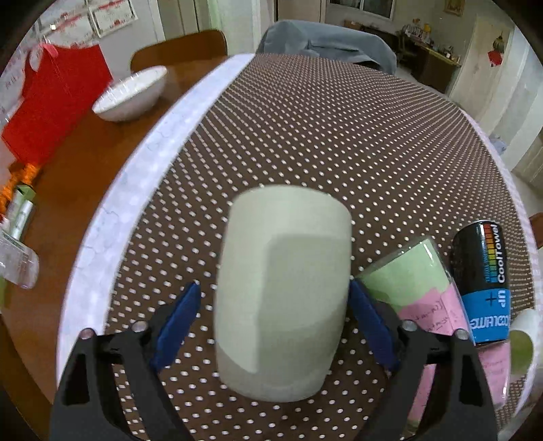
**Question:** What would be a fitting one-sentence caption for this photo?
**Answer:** A gripper reaches toward a pale green, rounded object on a dotted tabletop.

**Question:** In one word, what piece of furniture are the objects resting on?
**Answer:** Table

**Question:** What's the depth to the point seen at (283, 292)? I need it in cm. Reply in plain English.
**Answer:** The z-distance from the camera to the point seen at (283, 292) is 8.1 cm.

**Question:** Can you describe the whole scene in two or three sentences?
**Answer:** Dark gripper fingers reach in over a table covered with a brown, white-dotted cloth, where a smooth pale green object stands in the middle. A green and pink item and a black and blue cylinder are to the right, and a white bowl sits on the wooden surface at the upper left. Chairs and part of a room are visible in the background.

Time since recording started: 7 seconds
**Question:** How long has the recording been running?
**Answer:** 7 seconds

